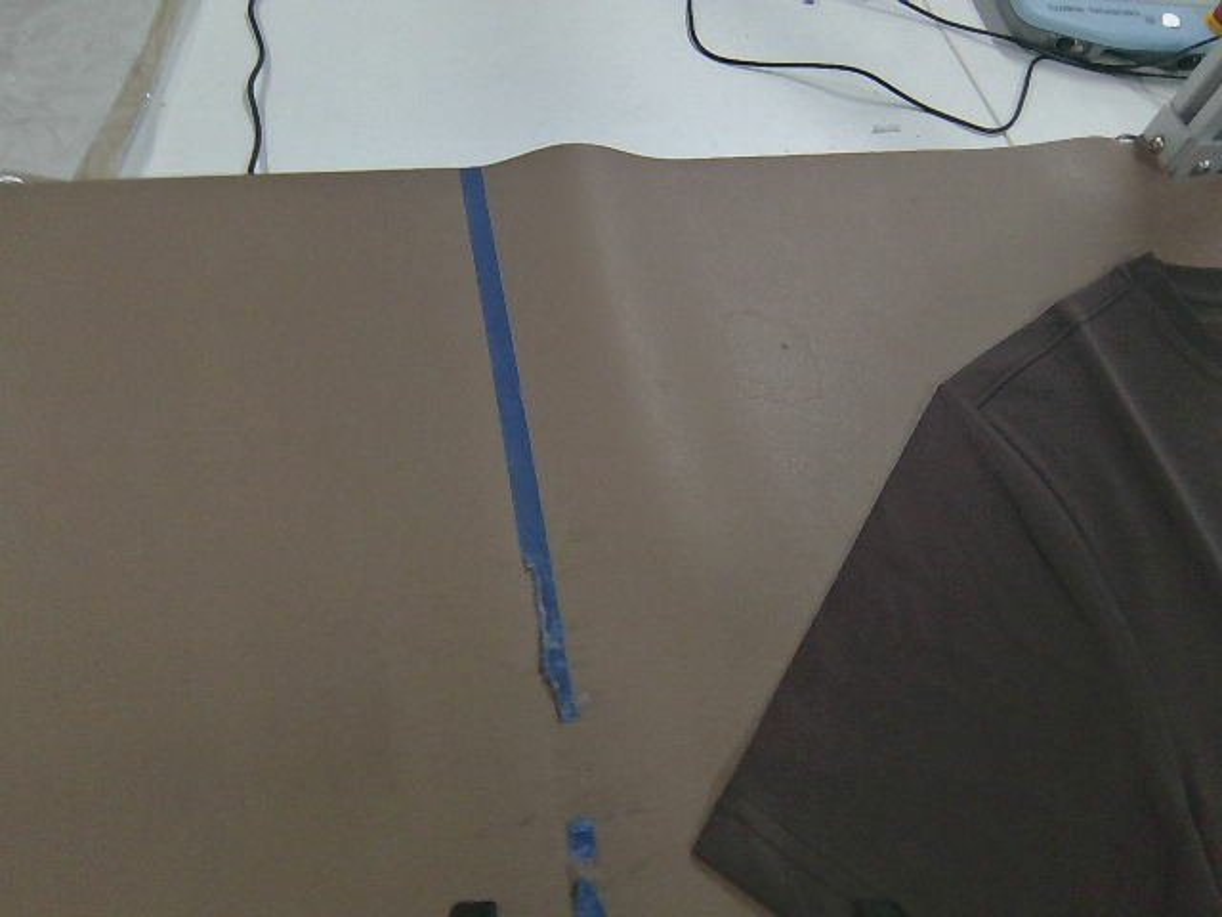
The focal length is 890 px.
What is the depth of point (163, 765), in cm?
26.8
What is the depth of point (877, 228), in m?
0.430
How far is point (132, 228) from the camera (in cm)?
36.8
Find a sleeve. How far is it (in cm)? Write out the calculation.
Pixel: (936, 765)
Edge pixels: (812, 626), (1131, 795)
Apparent size = √((1131 − 812)² + (795 − 626)²) = 361 px
Actual size ≈ 12.1 cm
Distance from the camera = focal length × actual size / apparent size = 890 × 12.1 / 361 = 29.8 cm
